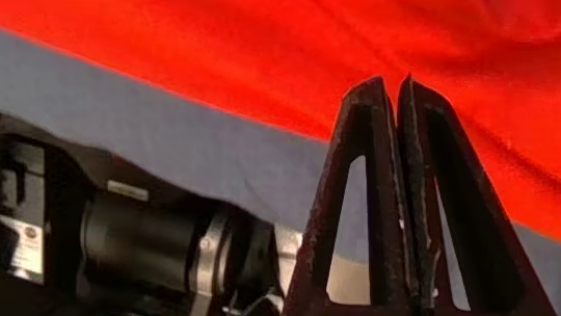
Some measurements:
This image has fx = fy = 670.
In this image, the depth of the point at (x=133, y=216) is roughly 28 in.
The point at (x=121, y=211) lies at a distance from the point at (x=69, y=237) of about 3 in.
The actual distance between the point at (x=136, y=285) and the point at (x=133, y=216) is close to 3 in.
